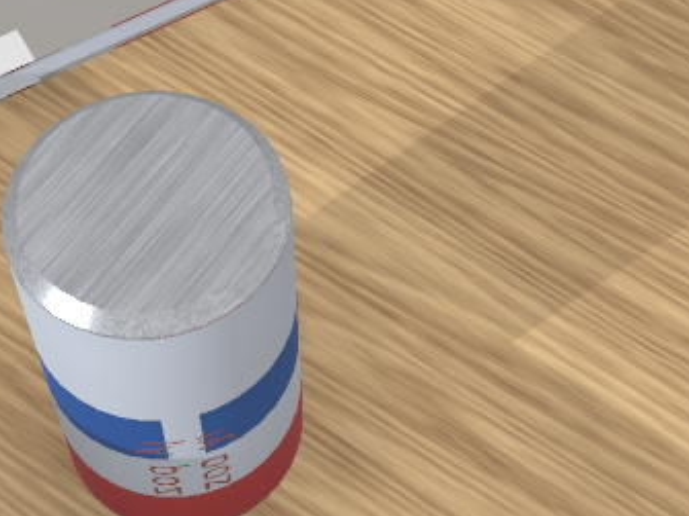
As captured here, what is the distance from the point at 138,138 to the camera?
1.347 ft

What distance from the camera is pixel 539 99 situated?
1.851 ft

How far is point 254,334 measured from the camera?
0.41 metres

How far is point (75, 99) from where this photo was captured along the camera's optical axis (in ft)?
1.85

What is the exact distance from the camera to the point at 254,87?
567 millimetres

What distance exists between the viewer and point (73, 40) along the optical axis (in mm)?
561

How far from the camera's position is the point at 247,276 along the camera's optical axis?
1.293 ft

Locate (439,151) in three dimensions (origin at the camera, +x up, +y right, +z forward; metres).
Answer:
(0.033, 0.029, 0.554)

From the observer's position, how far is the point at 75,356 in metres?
0.41

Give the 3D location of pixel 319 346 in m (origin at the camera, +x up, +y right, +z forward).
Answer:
(-0.026, -0.007, 0.521)

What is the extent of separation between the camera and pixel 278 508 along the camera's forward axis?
49.6cm
